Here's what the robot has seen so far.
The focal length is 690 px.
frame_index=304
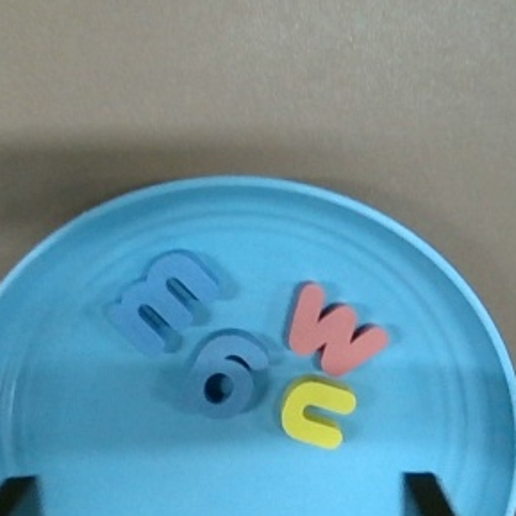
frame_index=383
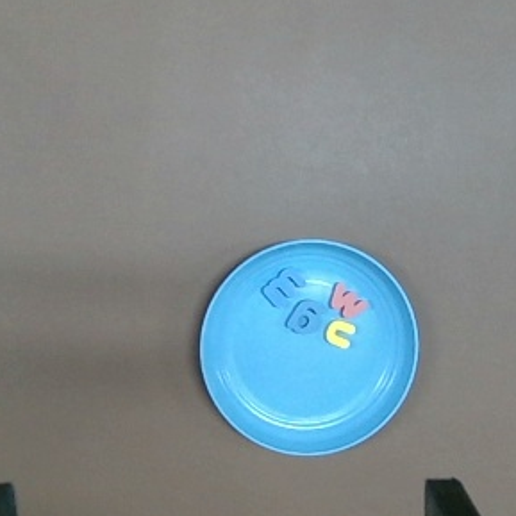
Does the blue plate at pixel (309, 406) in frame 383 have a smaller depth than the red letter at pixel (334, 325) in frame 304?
no
